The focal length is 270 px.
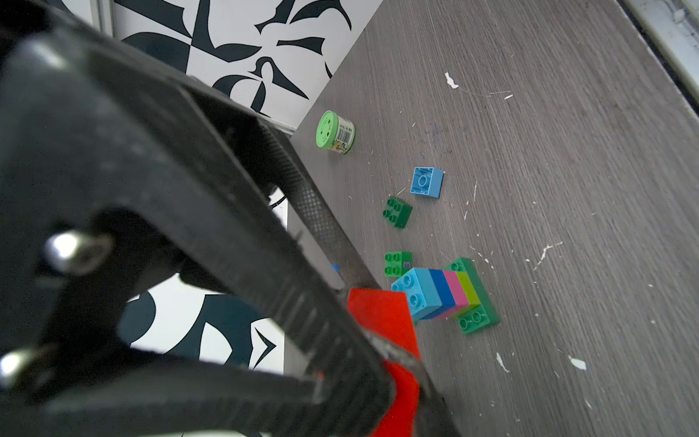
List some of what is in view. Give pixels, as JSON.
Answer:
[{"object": "red brick", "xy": [381, 322]}]

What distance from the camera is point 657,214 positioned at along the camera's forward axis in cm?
17.6

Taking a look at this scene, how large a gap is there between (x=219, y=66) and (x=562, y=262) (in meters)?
0.82

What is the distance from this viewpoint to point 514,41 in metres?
0.28

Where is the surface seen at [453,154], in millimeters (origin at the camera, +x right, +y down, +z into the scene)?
(128, -74, 323)

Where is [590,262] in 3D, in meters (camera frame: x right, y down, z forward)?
(0.187, 0.032, 0.202)

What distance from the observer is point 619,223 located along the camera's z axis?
0.19 meters

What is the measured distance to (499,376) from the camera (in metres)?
0.24

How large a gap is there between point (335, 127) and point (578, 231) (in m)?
0.40

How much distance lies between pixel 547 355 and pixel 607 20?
268 mm

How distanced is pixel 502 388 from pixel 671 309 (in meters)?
0.14

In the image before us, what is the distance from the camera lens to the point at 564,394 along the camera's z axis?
20.4cm

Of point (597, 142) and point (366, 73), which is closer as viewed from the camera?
point (597, 142)

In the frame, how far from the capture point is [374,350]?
0.203 feet

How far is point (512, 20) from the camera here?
0.29 m

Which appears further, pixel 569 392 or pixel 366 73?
pixel 366 73

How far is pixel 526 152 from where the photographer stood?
0.25 metres

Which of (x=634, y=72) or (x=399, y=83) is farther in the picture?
(x=399, y=83)
